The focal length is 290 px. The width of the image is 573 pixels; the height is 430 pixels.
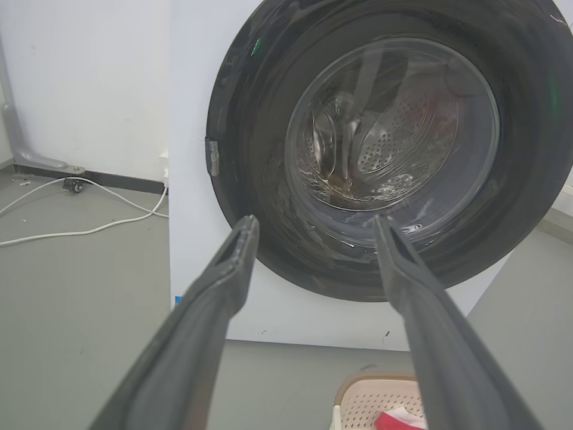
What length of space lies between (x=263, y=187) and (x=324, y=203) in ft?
0.398

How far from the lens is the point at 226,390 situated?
1.960 ft

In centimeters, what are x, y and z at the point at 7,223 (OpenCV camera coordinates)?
(-82.2, 2.4, 93.1)

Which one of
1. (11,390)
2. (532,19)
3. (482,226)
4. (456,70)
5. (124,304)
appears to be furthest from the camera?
(124,304)

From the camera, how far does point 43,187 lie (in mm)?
1112

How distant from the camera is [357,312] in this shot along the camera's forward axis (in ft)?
1.990

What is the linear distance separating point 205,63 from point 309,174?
8.62 inches

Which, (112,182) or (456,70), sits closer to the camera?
(456,70)

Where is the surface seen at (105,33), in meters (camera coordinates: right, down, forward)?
(-0.524, -0.528, 0.875)

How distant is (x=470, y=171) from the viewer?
420 millimetres

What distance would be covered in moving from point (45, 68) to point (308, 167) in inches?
38.37

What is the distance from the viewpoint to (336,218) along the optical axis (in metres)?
0.507

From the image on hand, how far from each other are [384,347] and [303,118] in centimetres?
56.0

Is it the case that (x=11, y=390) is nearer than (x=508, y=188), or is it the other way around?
(x=508, y=188)

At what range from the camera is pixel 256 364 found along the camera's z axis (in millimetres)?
648

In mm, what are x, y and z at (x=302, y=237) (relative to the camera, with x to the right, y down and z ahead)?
(27, 36, 483)

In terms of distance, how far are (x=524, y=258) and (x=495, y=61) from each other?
1.202m

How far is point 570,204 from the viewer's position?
4.938 ft

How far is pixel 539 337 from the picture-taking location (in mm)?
774

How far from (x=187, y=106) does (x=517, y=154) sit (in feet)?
1.492

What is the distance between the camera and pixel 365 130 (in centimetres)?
44.7

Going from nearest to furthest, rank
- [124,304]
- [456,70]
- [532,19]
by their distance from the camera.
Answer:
[532,19], [456,70], [124,304]
